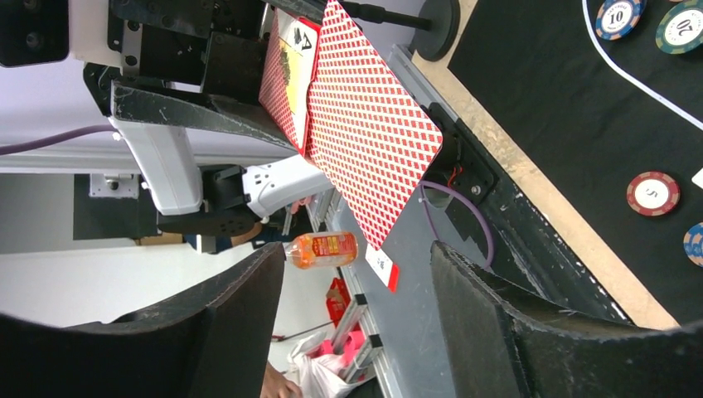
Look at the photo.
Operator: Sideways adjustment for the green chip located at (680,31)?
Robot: 266 millimeters to the right.
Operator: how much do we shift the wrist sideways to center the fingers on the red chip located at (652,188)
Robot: 268 millimeters to the right.
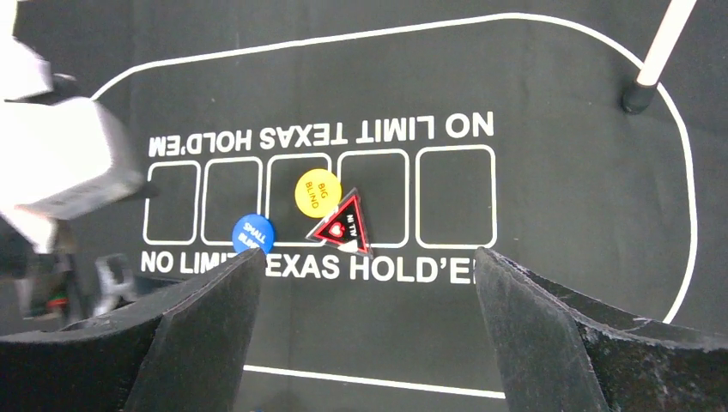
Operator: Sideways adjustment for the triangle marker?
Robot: 27 millimeters to the left.
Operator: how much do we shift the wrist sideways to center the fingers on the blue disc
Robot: 120 millimeters to the left.
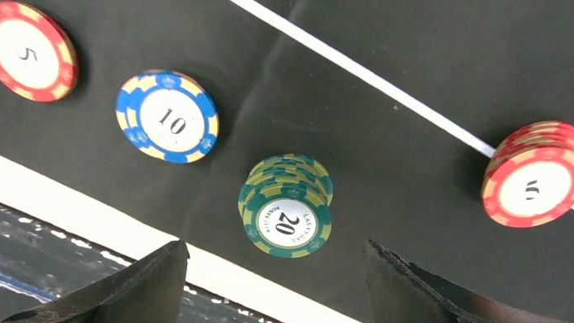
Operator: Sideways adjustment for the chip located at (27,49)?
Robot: 104 millimeters to the left.
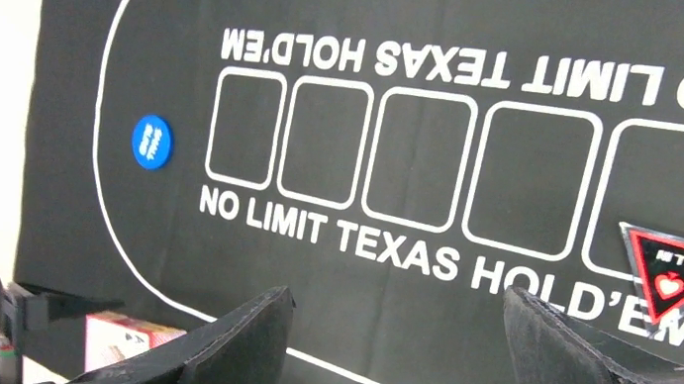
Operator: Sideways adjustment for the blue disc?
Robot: 225 millimeters to the left.
